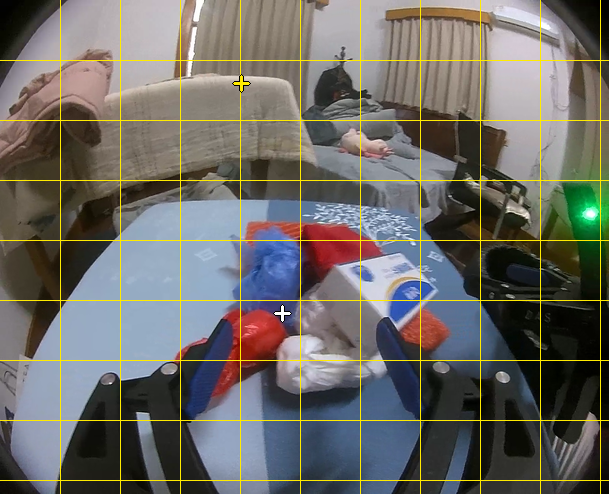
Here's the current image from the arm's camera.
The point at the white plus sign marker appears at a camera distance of 192 millimeters.
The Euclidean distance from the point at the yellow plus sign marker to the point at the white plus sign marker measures 638 millimeters.
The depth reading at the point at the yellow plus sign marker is 498 millimeters.
